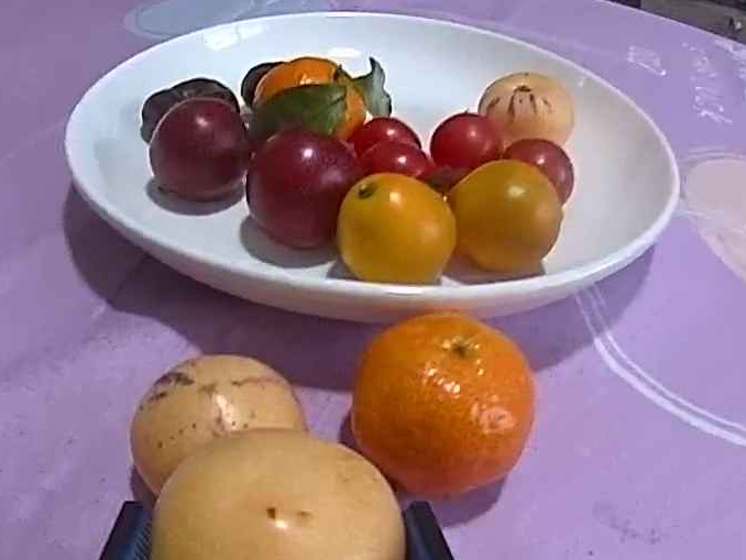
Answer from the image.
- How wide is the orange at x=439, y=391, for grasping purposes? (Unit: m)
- 0.05m
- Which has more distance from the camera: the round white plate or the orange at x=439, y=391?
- the round white plate
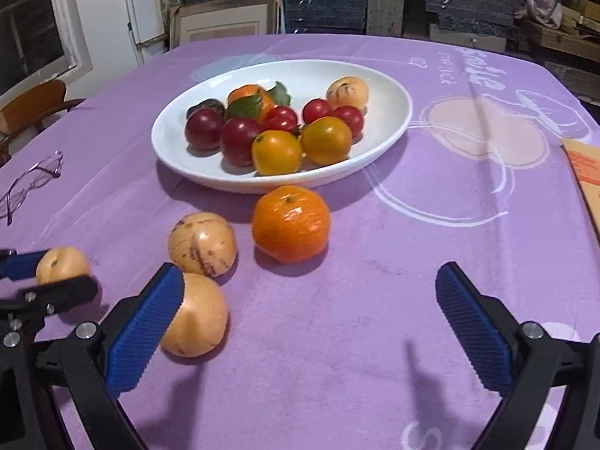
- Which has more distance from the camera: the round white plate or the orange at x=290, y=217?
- the round white plate
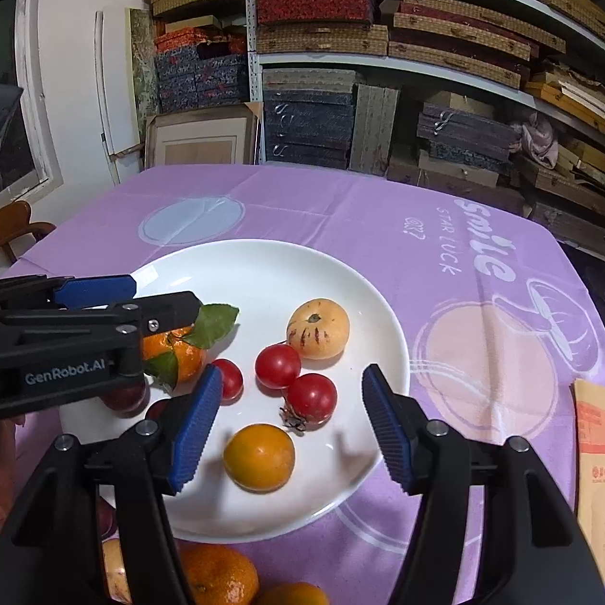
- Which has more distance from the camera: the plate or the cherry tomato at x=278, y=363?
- the plate
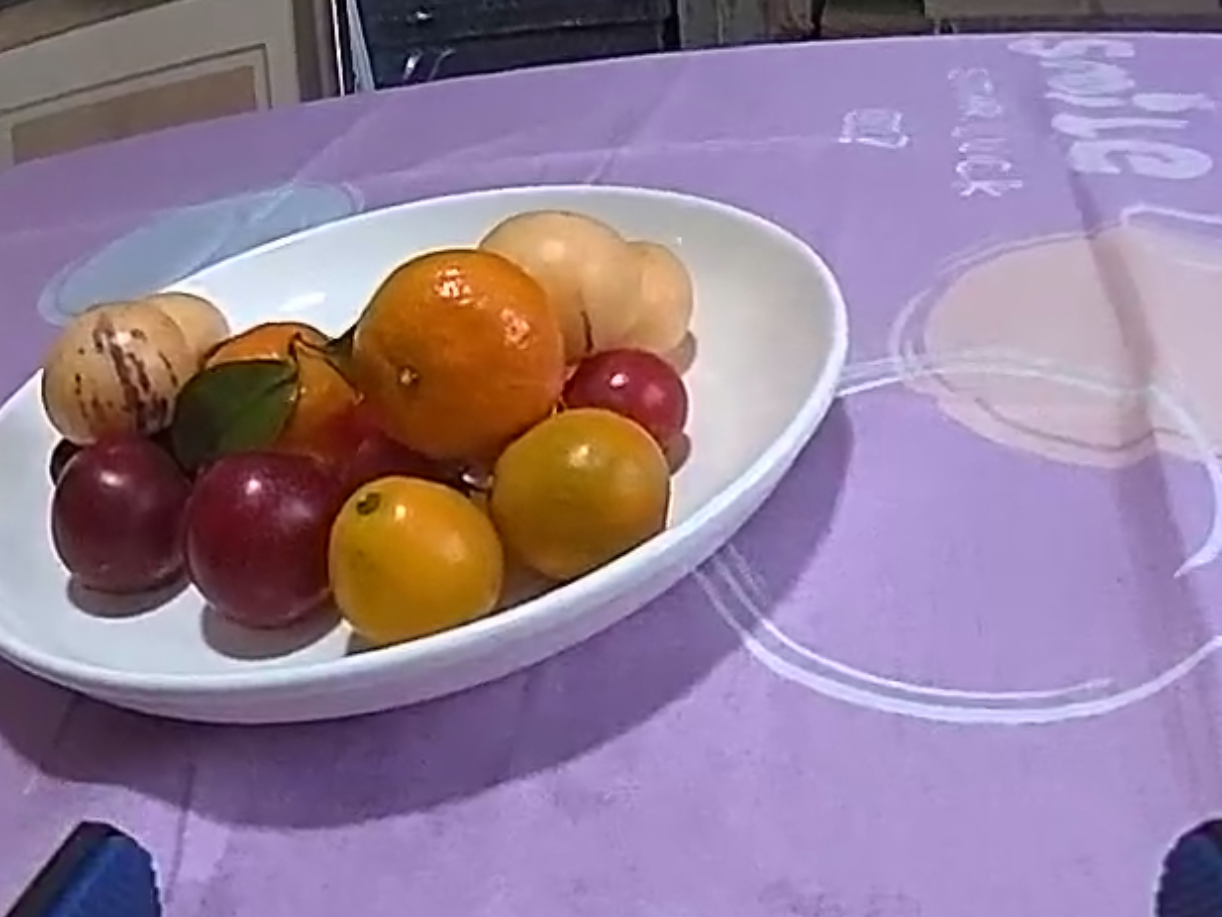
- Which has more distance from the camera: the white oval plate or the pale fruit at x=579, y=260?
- the white oval plate
